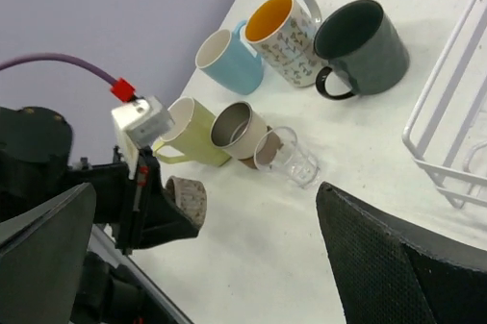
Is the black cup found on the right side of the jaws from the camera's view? Yes.
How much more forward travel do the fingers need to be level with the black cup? 10.5 inches.
